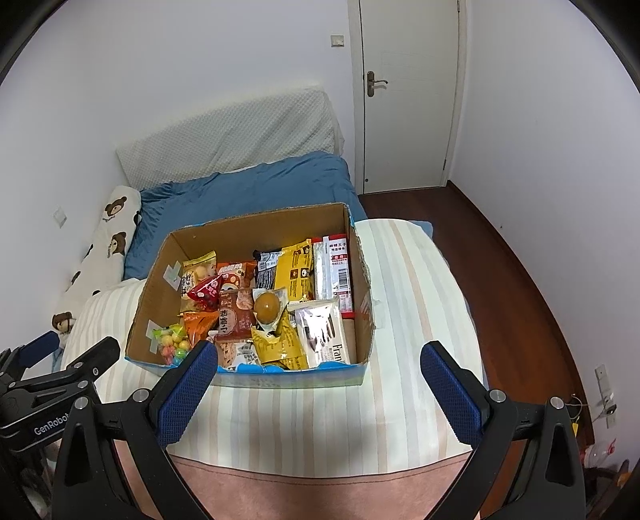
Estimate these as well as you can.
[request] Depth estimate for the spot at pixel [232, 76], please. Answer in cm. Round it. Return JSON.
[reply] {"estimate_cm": 109}
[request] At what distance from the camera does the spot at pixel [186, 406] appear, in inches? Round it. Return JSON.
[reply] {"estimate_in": 3}
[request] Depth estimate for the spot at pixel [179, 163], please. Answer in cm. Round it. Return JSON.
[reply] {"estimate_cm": 137}
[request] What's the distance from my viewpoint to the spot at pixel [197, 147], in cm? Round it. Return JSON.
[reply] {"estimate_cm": 134}
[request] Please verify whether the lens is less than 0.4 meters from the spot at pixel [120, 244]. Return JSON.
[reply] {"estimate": false}
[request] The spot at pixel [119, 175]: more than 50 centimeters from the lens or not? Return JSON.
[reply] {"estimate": true}
